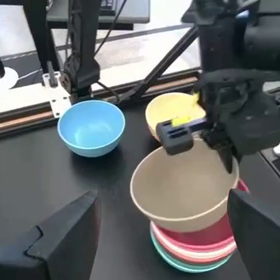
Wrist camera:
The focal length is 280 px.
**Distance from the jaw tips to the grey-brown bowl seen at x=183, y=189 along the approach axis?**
29.5 cm

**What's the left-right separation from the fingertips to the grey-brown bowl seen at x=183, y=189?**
Right: 5.6 cm

